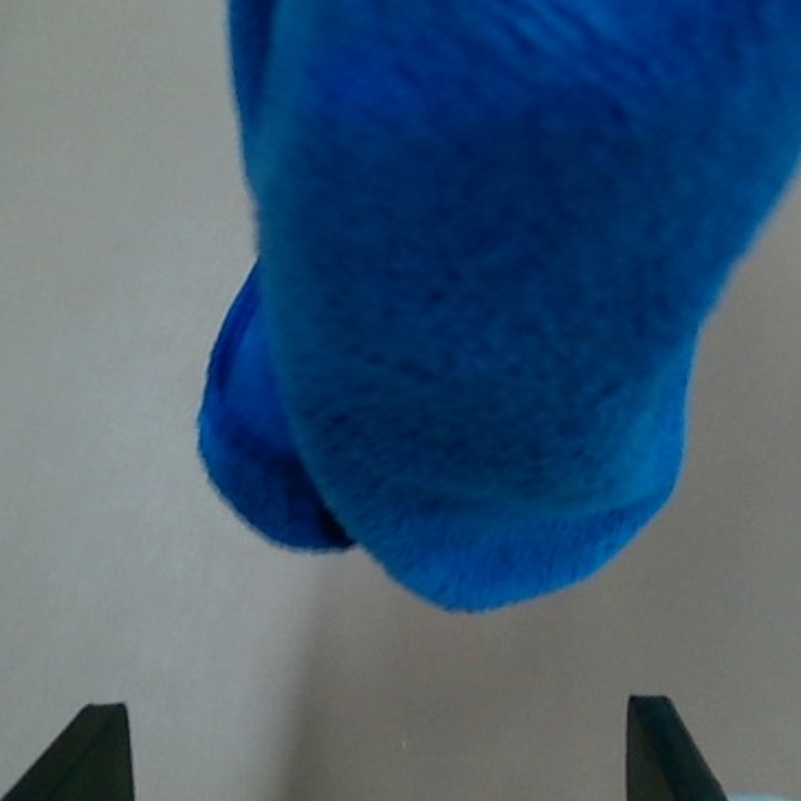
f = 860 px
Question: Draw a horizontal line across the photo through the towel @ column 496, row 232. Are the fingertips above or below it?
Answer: below

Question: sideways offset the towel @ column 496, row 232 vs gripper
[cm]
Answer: right 1.9

